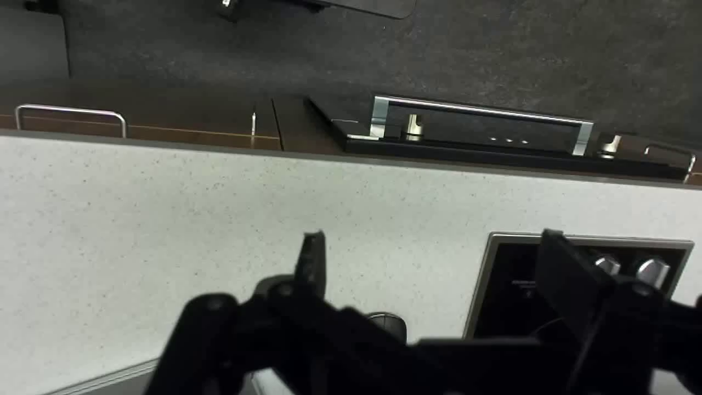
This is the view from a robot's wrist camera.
[request] Tell me how far into the scene the spot at x=163, y=148 sits, measured from the camera. Report lengths in mm. No need to be exact. Don't use digits.
[reply] three hundred sixty-one millimetres
[request] what is distance of the spot at x=210, y=111 to the camera
Report lengths in mm. No need to be exact. Don't use digits.
[reply] seven hundred twenty millimetres
[request] What distance is there between the spot at x=210, y=111 and the spot at x=188, y=167 in mm? No need to be exact. Don't use digits.
[reply] three hundred eighty-eight millimetres
[request] Now determine: the spot at x=672, y=20 or the spot at x=188, y=167, which is farther from the camera?
[reply] the spot at x=672, y=20
